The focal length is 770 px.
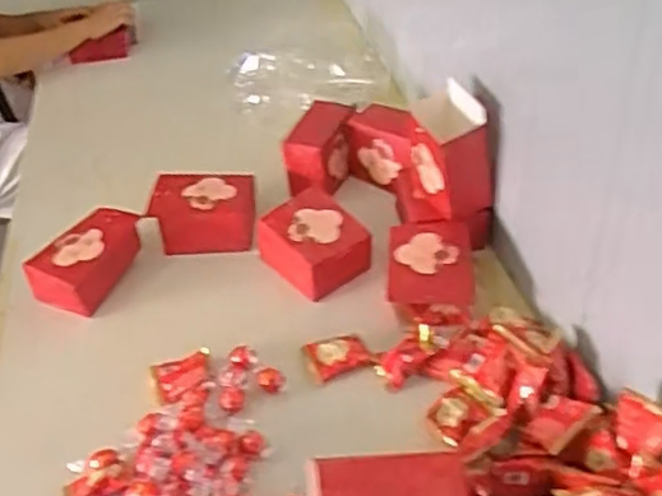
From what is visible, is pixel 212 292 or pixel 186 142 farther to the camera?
pixel 186 142

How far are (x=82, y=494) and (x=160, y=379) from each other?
0.173 metres

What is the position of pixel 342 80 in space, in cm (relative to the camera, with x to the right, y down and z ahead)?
(2.2, -32.2, 148.2)

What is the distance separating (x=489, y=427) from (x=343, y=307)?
278mm

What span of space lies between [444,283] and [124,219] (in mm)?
472

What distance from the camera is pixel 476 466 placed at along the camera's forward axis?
0.784 metres

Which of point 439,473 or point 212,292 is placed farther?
point 212,292

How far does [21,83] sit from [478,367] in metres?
1.536

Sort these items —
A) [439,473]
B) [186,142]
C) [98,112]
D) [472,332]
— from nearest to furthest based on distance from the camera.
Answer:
[439,473] → [472,332] → [186,142] → [98,112]

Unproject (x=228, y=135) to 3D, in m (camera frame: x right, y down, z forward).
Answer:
(-0.193, -0.213, 1.447)

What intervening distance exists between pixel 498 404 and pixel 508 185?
11.86 inches

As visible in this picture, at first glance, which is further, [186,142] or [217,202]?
[186,142]

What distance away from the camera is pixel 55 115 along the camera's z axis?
173.2cm

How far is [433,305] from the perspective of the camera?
3.153ft

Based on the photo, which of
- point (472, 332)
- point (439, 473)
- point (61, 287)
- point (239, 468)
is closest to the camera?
point (439, 473)

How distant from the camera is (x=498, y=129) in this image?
990mm

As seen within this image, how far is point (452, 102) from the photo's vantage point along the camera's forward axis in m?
1.014

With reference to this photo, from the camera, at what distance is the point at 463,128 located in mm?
1021

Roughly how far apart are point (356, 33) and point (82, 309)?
893mm

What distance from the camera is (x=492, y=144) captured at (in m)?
1.002

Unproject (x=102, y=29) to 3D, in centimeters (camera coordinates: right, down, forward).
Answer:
(-56.7, -54.2, 187.5)

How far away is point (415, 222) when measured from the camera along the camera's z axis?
106.1 centimetres

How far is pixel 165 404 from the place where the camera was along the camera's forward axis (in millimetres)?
917
